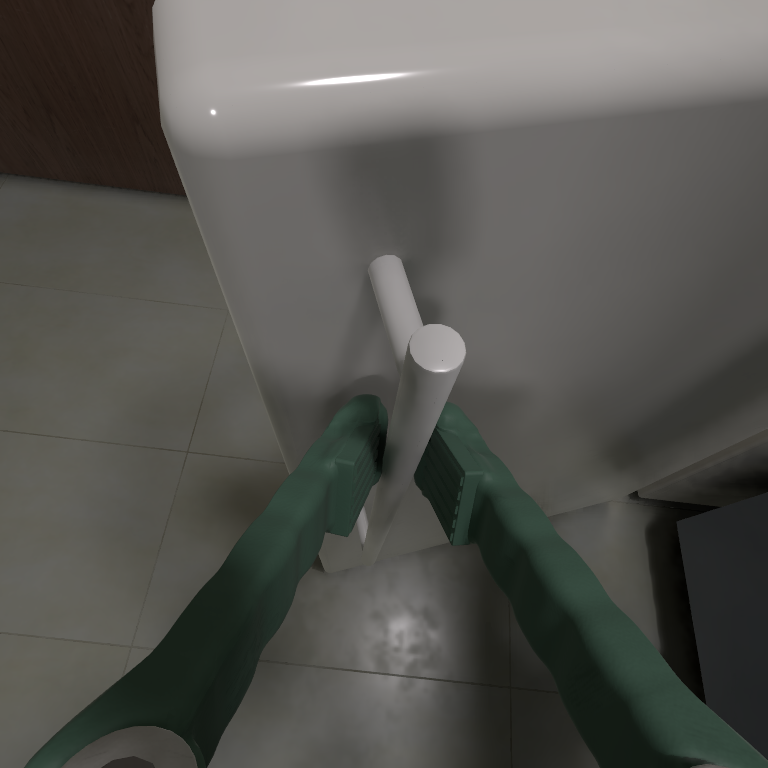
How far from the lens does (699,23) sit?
105 millimetres

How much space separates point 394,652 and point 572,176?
2.721 ft

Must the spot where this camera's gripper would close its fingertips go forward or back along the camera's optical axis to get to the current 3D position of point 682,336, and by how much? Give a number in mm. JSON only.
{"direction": "forward", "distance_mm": 63}

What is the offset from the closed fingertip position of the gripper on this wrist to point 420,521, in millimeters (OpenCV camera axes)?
(35, 133, 373)

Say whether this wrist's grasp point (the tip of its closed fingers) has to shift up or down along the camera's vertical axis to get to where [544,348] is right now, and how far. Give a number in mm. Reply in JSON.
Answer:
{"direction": "up", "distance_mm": 35}

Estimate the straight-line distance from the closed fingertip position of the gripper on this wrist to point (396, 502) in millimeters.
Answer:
37

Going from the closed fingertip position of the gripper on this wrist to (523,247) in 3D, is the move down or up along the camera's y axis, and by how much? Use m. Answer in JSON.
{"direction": "up", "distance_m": 0.059}

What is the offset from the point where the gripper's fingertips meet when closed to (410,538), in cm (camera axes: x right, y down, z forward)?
(2.9, 18.6, 48.2)

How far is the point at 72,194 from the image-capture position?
1171 millimetres

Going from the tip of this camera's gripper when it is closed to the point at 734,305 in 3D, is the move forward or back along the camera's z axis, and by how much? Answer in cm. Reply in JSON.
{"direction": "forward", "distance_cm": 4.4}

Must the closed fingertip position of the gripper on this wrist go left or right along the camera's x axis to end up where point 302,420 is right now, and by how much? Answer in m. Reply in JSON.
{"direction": "left", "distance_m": 0.041}

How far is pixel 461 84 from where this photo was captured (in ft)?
0.314

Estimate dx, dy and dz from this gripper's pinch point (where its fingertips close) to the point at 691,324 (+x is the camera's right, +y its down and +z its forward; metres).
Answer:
(0.135, -0.047, 0.052)

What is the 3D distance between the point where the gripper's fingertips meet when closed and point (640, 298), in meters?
0.108

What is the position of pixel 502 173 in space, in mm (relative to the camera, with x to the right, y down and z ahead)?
(27, -49, 114)

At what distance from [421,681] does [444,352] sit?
0.831 meters

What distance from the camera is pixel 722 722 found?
76mm

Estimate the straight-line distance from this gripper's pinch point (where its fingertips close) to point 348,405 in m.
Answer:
0.026

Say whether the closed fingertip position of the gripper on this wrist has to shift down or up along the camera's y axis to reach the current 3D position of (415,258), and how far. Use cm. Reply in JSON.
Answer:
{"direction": "up", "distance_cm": 5.4}

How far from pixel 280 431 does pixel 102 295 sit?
1017mm
